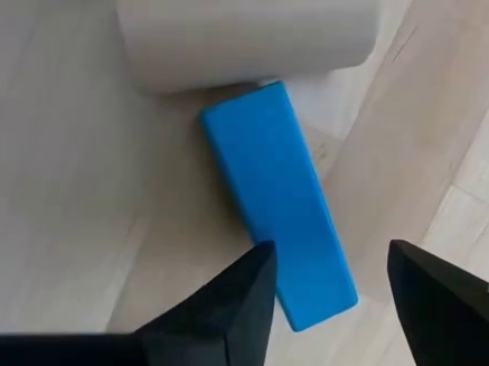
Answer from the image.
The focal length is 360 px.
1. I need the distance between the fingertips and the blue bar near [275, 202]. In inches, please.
1.0 inches
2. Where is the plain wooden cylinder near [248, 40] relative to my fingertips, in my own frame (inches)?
Left 0.8 inches; up 2.4 inches; back 0.2 inches
